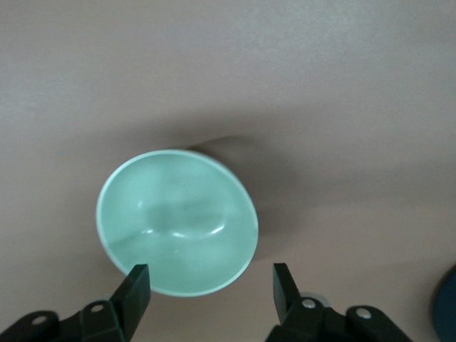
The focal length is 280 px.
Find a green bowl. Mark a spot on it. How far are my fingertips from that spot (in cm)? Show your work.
Where the fingertips would meet: pixel (211, 272), depth ≈ 16.4 cm
Green bowl: pixel (176, 214), depth ≈ 27.7 cm
Forward = object depth - fingertip depth = 27.7 - 16.4 = 11.3 cm
Right of the fingertips ≈ -4.3 cm
Down from the fingertips ≈ -1.8 cm
Total distance = sqrt(forward^2 + right^2 + down^2) = sqrt(11.3^2 + (-4.3)^2 + (-1.8)^2) = 12.2 cm
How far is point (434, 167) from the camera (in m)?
0.240
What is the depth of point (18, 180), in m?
0.286
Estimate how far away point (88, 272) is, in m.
0.318
